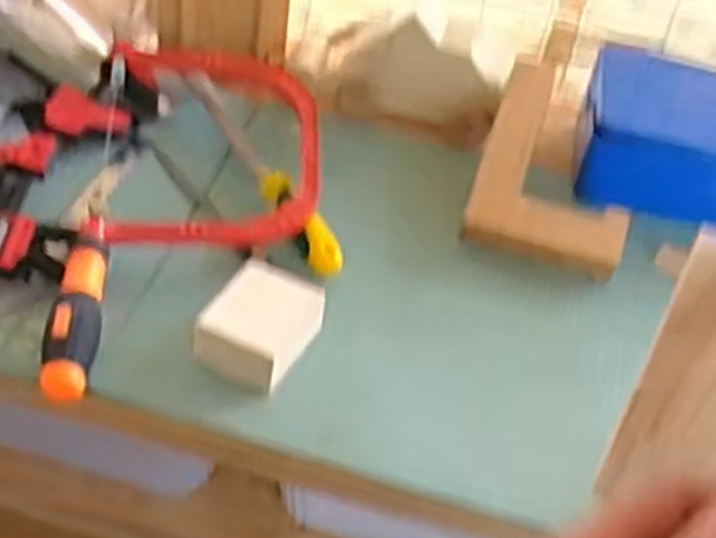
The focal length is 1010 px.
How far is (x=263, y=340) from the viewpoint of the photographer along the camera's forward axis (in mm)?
546

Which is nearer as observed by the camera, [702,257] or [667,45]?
[702,257]

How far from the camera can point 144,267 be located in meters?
0.61

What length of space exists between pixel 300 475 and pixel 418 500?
0.07 m

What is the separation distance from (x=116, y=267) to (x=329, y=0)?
45.2 cm

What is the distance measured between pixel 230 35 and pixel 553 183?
261 mm

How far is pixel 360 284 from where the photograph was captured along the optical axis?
0.62 meters

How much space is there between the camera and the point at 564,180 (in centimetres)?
74.9

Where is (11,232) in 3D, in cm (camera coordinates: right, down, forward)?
(-20.9, -2.2, 60.0)

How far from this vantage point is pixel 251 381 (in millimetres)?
547

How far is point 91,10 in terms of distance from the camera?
2.673ft

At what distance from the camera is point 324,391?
1.836 ft

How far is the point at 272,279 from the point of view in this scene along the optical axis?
0.57 m

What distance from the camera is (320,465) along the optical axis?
533 millimetres

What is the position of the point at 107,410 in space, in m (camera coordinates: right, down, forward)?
(-0.136, 0.076, 0.535)

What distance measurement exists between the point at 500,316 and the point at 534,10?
30.2cm

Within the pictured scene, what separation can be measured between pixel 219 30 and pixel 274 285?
271 mm

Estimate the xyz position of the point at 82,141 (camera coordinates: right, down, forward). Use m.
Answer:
(-0.187, -0.086, 0.684)

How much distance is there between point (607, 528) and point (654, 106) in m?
0.56
